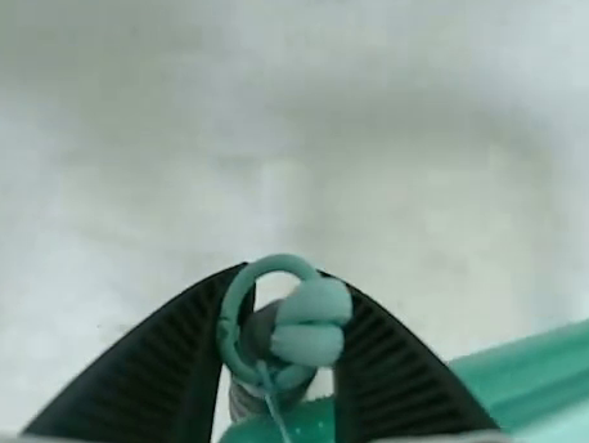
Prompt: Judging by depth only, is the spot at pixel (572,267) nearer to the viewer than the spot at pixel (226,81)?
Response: nope

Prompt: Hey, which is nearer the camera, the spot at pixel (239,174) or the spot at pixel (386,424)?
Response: spot at pixel (386,424)

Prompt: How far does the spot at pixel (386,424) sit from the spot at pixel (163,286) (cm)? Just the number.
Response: 9.9

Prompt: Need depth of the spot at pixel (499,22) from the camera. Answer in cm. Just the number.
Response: 15.4

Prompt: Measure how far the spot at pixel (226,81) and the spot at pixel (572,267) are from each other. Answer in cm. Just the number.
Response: 12.5

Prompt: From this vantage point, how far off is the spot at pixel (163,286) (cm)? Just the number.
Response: 17.2

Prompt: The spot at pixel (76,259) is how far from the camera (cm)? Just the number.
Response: 16.5

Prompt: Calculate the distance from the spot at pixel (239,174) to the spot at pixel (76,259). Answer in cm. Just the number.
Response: 5.2

